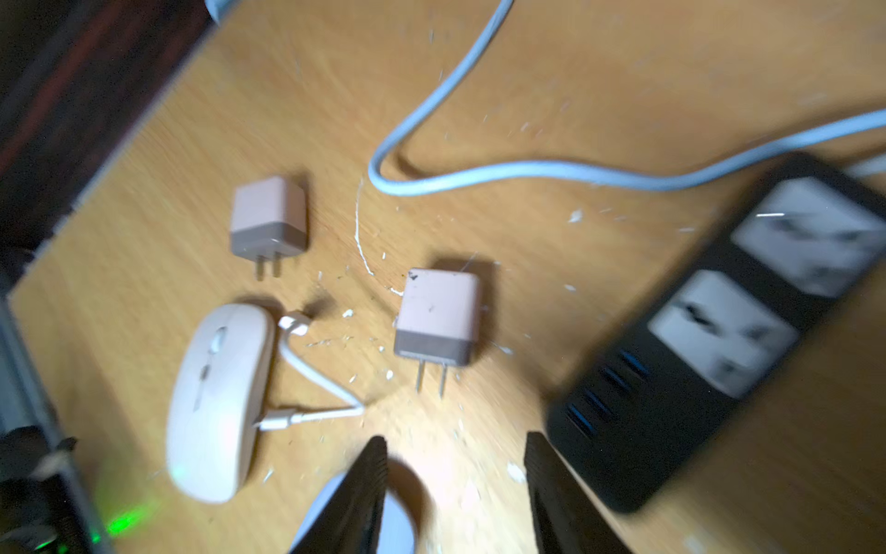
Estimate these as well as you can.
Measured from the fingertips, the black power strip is 9.4 cm away.
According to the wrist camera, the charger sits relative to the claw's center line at 0.1 cm up.
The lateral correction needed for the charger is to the left.
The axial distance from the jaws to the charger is 6.7 cm.
